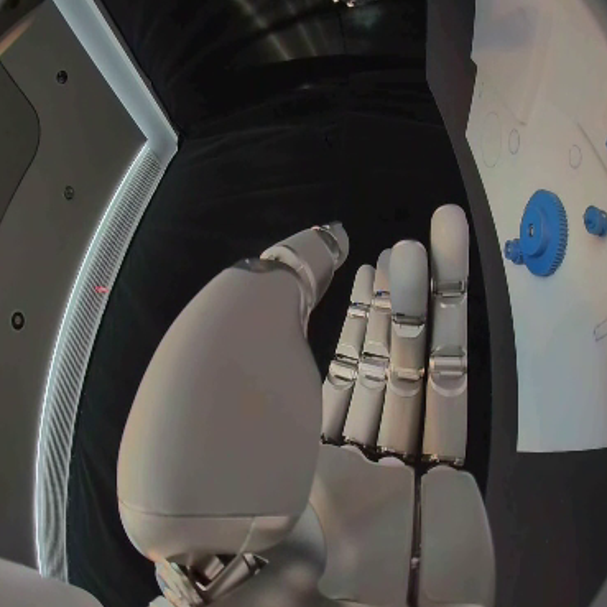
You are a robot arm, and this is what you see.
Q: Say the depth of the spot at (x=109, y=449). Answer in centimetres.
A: 70.4 centimetres.
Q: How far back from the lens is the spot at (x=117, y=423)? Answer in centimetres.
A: 74.4 centimetres.
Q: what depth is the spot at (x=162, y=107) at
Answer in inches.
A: 45.2 inches.
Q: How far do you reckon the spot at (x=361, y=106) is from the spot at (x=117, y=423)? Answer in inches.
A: 66.9 inches.
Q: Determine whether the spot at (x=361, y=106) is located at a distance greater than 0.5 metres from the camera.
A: Yes.
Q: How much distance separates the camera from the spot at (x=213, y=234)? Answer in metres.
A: 0.908 metres.
